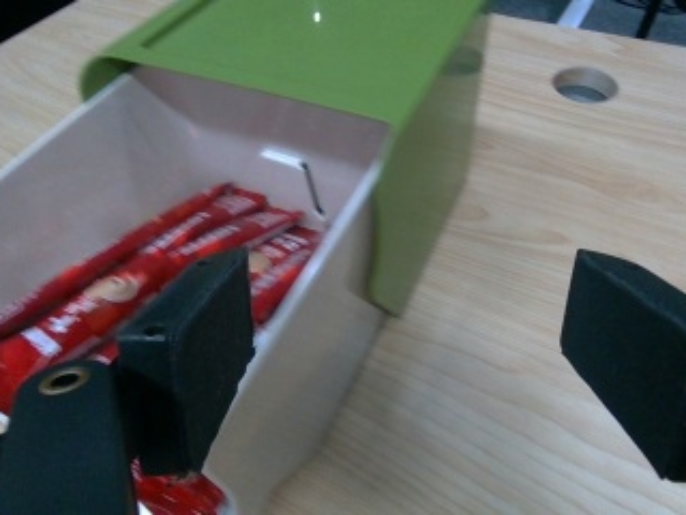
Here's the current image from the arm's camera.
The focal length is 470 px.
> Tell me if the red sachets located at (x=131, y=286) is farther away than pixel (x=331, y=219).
No.
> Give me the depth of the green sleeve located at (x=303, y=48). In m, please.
About 0.196 m.
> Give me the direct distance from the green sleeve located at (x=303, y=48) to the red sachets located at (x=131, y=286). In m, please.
About 0.124 m.
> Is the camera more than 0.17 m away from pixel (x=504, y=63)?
Yes.
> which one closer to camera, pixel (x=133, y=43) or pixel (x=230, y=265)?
Pixel (x=230, y=265).
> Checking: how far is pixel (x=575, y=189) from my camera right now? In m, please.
About 0.300 m.
